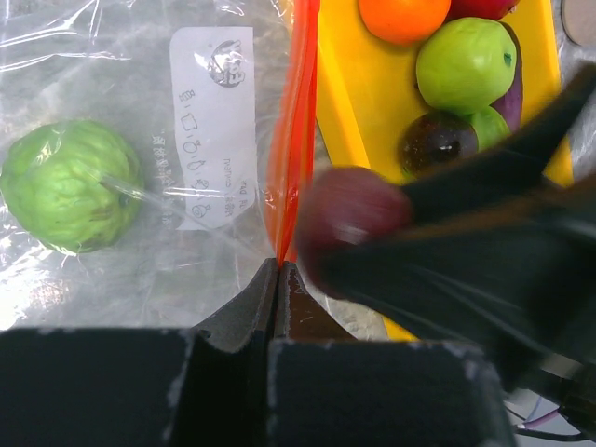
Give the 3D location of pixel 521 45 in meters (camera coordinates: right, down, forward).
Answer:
(0.219, -0.176, 0.351)

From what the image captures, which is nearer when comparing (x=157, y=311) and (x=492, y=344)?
(x=492, y=344)

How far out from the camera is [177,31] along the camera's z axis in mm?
262

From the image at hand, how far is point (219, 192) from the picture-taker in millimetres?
290

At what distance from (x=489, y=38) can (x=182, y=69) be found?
0.792 feet

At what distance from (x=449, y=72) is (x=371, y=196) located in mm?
213

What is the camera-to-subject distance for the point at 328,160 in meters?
0.326

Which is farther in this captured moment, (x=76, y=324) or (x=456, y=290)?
(x=76, y=324)

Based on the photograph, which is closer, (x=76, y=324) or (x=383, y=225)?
(x=383, y=225)

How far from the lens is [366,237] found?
5.62 inches

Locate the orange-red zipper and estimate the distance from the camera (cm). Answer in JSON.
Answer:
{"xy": [296, 122], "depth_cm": 15.1}

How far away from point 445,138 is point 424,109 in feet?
0.215

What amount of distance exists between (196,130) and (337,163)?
117 mm

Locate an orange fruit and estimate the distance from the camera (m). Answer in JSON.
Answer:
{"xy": [402, 14], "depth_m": 0.283}

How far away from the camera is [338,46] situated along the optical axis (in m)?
0.312

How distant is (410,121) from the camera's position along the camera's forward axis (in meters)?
0.355

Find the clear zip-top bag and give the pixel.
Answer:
[122, 252]

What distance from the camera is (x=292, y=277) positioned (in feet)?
0.394

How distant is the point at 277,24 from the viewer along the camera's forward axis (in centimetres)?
29.2

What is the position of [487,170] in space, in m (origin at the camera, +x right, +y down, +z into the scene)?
(0.086, -0.025, 0.164)
